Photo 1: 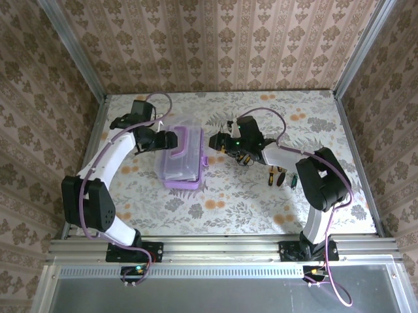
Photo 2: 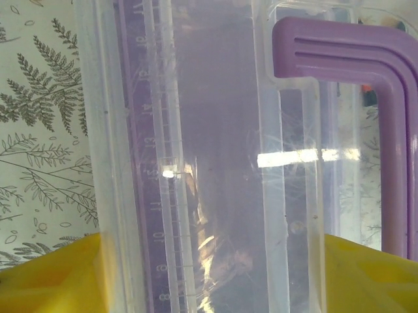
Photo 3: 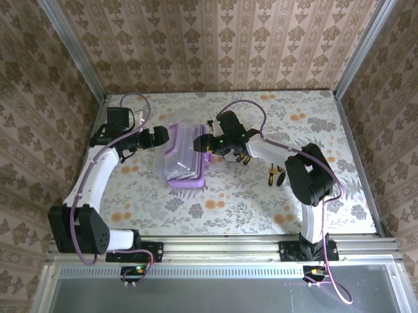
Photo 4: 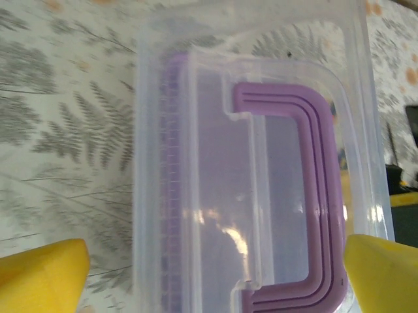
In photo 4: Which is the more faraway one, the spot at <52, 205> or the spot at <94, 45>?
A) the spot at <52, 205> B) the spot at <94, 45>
B
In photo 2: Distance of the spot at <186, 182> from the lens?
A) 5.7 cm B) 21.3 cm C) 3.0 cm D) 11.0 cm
B
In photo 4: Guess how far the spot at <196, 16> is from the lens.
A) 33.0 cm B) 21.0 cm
A
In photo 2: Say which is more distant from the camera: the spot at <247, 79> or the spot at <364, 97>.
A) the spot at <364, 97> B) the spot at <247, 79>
A
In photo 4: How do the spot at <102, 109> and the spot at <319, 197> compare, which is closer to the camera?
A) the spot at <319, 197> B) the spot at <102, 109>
A
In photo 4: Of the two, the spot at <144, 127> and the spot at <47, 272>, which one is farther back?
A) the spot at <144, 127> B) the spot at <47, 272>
A
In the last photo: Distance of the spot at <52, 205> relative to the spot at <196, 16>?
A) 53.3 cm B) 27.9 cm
B
